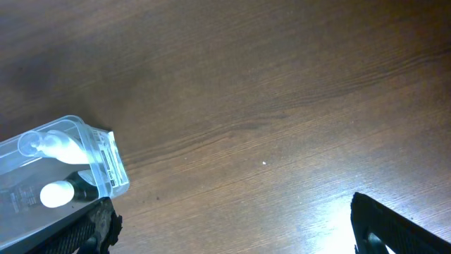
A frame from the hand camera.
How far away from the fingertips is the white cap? About 28.6 centimetres
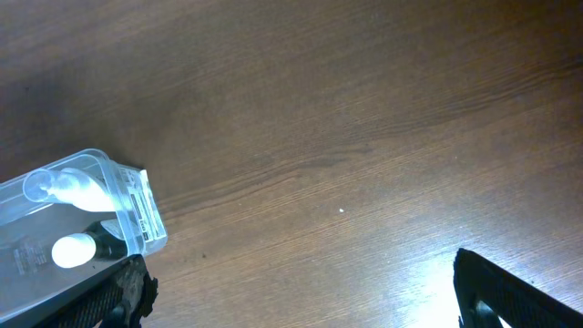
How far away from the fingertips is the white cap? About 28.6 centimetres
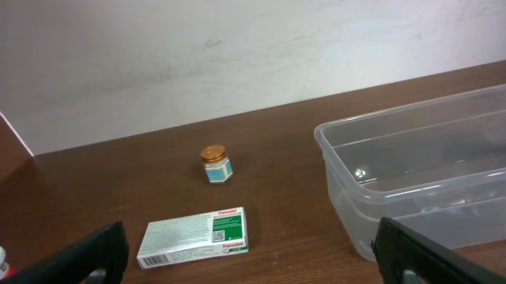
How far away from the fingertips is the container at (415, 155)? About 30.6 centimetres
